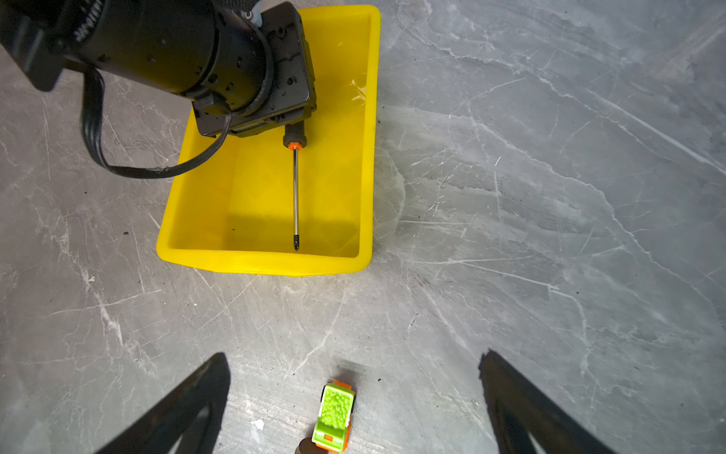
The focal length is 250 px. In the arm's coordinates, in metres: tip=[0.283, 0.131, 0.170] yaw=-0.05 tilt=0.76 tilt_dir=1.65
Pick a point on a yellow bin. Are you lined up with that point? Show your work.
Yellow bin: pixel (228, 226)
Where the gripper would land, going straight down: (377, 329)
Gap right in the image ≈ -0.164 m
Gap up in the image ≈ 0.100 m
Image right, in the arm's axes = (cos(yaw), sin(yaw)) = (cos(-0.05), sin(-0.05)) = (0.999, -0.050)
Image up, in the arm's axes = (-sin(yaw), cos(yaw)) = (0.050, 0.999)
Move = gap right × image right + gap up × image up = -0.164 × (0.999, -0.050) + 0.100 × (0.050, 0.999) = (-0.159, 0.108) m
Target = tip + move = (0.283, 0.131) + (-0.159, 0.108) = (0.124, 0.239) m
Distance to move = √((-0.159)² + 0.108²) = 0.192 m
Lined up (within 0.02 m)? 0.192 ≥ 0.02, so no
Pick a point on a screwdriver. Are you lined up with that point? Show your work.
Screwdriver: pixel (293, 139)
Where the gripper would land, going straight down: (377, 329)
Gap right in the image ≈ -0.077 m
Gap up in the image ≈ 0.167 m
Image right, in the arm's axes = (cos(yaw), sin(yaw)) = (cos(-0.05), sin(-0.05)) = (0.999, -0.050)
Image up, in the arm's axes = (-sin(yaw), cos(yaw)) = (0.050, 0.999)
Move = gap right × image right + gap up × image up = -0.077 × (0.999, -0.050) + 0.167 × (0.050, 0.999) = (-0.069, 0.171) m
Target = tip + move = (0.283, 0.131) + (-0.069, 0.171) = (0.214, 0.302) m
Distance to move = √((-0.069)² + 0.171²) = 0.184 m
Lined up (within 0.02 m)? 0.184 ≥ 0.02, so no
